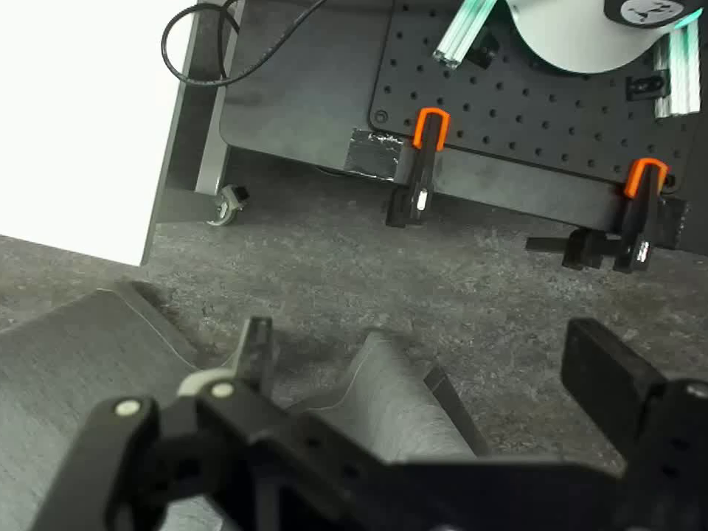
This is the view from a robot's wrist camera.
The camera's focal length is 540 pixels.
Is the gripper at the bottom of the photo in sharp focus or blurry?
Blurry
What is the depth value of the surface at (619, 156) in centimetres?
53.6 centimetres
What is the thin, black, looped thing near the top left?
A cable
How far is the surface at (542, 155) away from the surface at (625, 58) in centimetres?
10.4 centimetres
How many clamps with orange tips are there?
Two
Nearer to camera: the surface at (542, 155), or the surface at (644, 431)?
The surface at (644, 431)
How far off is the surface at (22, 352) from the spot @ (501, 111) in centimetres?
68.7 centimetres
